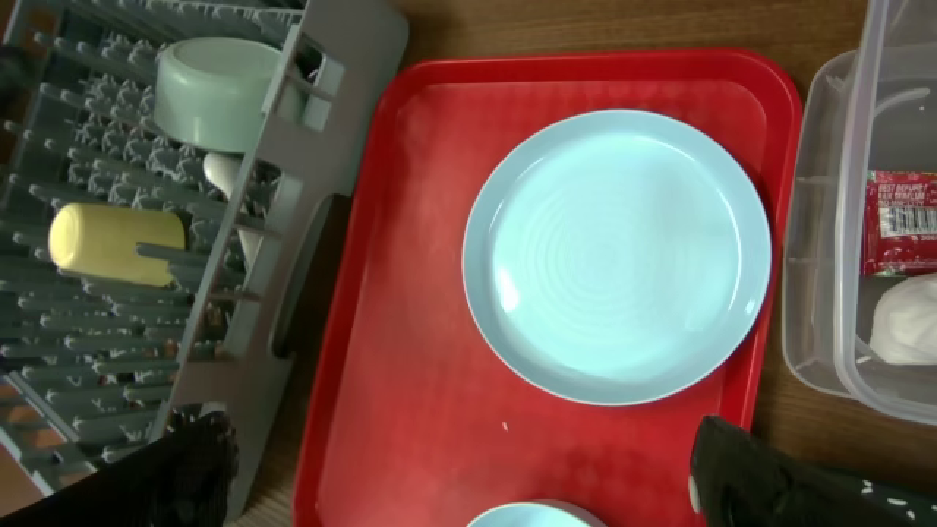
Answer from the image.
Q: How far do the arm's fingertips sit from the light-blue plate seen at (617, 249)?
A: 9.3 in
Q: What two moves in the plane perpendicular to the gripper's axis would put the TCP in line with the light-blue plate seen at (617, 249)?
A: right 3.8 in, down 1.9 in
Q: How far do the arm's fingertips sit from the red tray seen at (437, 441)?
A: 10.6 in
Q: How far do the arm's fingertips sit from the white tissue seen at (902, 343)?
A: 9.3 in
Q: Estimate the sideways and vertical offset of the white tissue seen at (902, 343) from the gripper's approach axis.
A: right 7.9 in, down 2.1 in
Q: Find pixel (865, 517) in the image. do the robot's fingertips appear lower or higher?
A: higher
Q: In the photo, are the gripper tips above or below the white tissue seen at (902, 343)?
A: below
